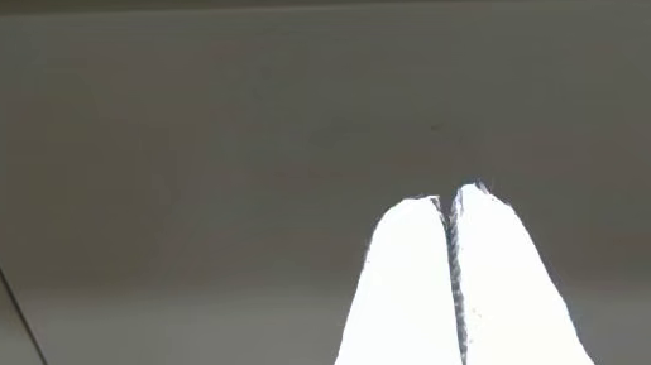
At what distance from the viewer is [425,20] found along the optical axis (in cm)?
19.6

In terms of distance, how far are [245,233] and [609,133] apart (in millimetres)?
107

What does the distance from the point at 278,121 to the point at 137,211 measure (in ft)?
0.173

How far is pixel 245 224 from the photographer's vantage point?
242mm

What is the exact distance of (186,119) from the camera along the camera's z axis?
0.705 ft

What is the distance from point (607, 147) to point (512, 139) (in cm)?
2.8

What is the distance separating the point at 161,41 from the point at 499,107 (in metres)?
0.086

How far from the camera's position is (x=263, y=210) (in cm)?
23.9

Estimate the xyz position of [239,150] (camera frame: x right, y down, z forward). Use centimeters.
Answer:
(-2.2, -0.8, 22.2)

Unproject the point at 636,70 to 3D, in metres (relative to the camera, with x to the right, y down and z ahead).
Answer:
(0.078, -0.028, 0.207)

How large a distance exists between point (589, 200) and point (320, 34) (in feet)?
0.318

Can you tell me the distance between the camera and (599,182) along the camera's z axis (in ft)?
0.766

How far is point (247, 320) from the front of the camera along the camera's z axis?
27.4 centimetres

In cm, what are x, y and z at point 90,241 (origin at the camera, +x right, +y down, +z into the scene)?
(-6.9, 1.8, 24.6)

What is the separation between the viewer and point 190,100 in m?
0.211

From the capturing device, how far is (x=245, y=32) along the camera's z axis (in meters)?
0.198

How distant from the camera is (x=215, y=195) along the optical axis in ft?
0.766

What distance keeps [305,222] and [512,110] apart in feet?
0.225
